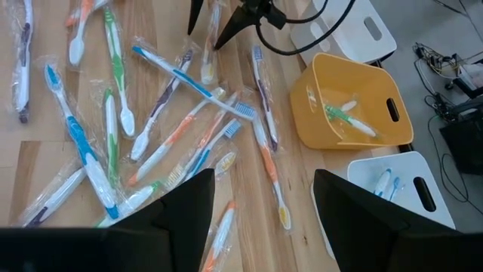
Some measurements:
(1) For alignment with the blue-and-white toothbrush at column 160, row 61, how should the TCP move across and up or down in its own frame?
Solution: 0.117 m left, 0.036 m up.
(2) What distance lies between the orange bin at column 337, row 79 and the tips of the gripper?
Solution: 0.397 m.
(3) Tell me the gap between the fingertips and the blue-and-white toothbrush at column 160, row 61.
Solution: 0.267 m.
